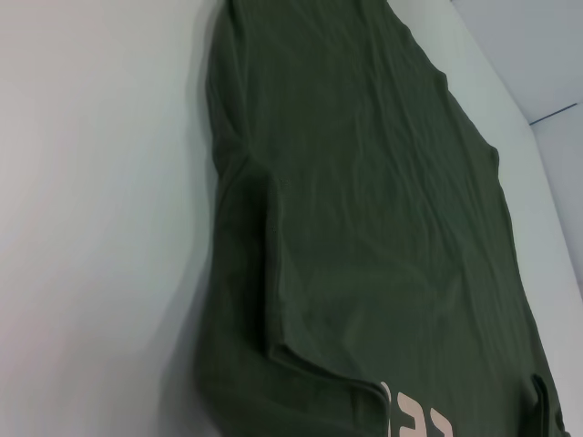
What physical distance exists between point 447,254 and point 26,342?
39.9 centimetres

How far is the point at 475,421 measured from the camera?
420 mm

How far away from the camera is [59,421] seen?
0.171 meters

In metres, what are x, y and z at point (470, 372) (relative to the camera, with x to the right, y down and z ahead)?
(0.147, 0.120, 0.444)

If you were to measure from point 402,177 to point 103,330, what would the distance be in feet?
1.114

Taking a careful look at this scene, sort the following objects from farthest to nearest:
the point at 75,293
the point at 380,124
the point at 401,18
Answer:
the point at 401,18
the point at 380,124
the point at 75,293

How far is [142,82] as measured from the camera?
259mm

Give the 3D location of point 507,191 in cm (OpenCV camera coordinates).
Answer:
(32.2, -4.4, 80.8)

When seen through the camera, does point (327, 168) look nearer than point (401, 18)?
Yes

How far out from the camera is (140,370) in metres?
0.201

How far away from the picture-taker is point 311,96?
39.7 cm

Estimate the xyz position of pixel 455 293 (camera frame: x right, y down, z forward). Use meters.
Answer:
(0.145, 0.061, 0.477)

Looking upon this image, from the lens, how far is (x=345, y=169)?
1.301 ft

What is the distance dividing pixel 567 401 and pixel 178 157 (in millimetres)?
594

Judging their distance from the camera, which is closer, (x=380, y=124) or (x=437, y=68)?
(x=380, y=124)

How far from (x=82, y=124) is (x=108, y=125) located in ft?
0.043

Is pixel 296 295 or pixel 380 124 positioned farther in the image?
pixel 380 124

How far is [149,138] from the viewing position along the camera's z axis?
24.9 cm

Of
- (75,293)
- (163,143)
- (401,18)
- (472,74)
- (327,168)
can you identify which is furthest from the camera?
(472,74)

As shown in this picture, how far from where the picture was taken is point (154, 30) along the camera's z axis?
28.1cm

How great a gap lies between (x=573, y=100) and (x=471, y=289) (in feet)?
2.667

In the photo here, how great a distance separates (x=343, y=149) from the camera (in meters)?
0.406

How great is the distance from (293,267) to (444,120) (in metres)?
0.432
